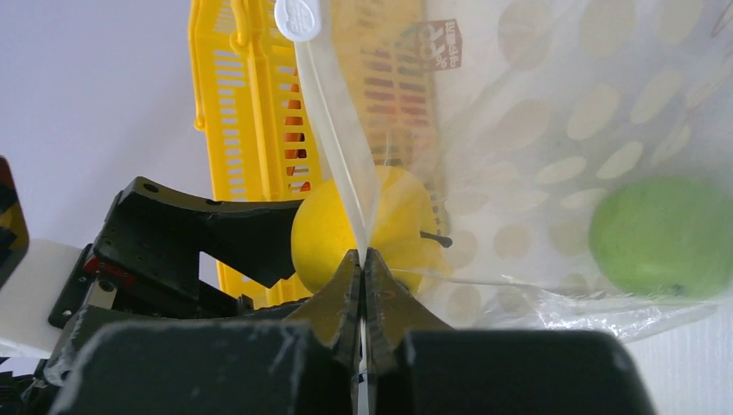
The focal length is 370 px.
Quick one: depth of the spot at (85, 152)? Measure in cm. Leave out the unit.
68.9
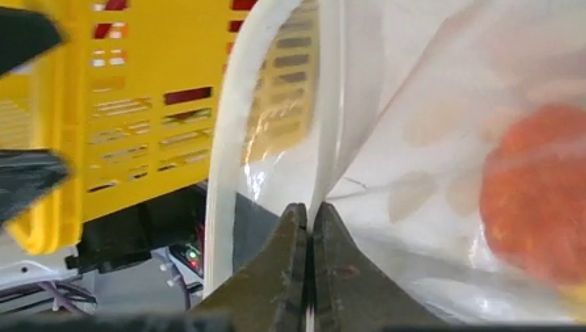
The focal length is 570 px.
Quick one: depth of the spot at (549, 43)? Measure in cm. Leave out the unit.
32.7
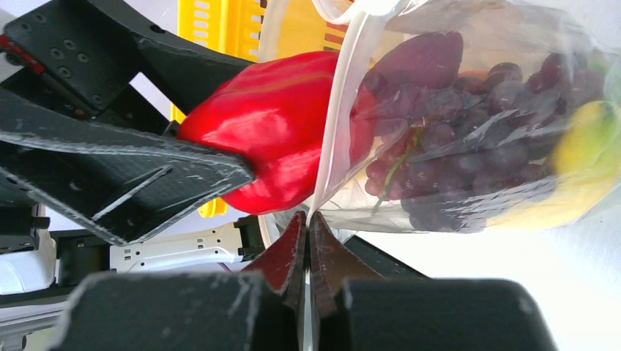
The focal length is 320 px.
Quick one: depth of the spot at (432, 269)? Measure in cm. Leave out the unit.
37.6
